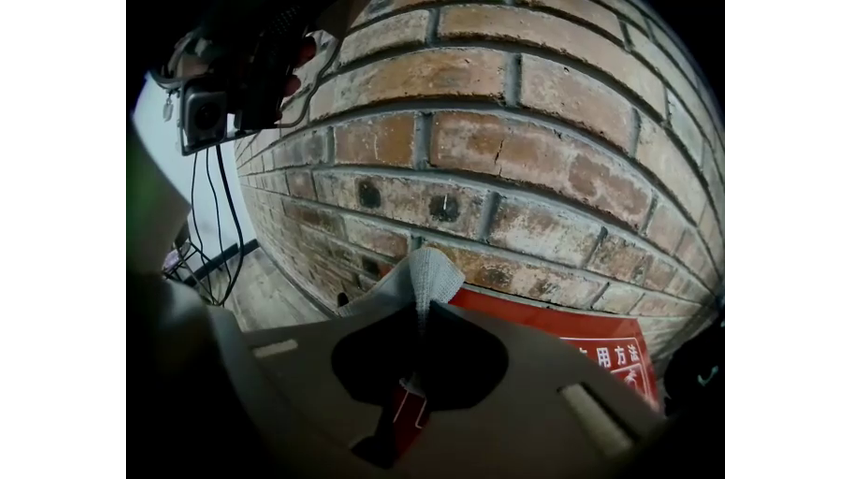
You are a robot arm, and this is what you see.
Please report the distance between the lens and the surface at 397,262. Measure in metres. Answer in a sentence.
From the viewpoint of this photo, the surface at 397,262 is 0.187 metres away.

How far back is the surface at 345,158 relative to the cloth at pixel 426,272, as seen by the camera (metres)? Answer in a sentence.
How much farther the surface at 345,158 is than the cloth at pixel 426,272 from the camera: 0.041 metres.

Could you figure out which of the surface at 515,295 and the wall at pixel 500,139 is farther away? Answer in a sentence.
As for the surface at 515,295 and the wall at pixel 500,139, the farther away is the surface at 515,295.

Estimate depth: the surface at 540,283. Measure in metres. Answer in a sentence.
The camera's distance to the surface at 540,283 comes out to 0.125 metres.

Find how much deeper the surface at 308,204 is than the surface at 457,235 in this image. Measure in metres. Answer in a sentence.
In this image, the surface at 308,204 is behind the surface at 457,235 by roughly 0.075 metres.

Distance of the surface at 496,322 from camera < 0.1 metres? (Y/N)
Y

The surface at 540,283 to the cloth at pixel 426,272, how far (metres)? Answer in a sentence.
The real-world distance between the surface at 540,283 and the cloth at pixel 426,272 is approximately 0.130 metres.

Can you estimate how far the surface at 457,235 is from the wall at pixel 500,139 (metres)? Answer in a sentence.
The estimated distance from the surface at 457,235 to the wall at pixel 500,139 is 0.091 metres.

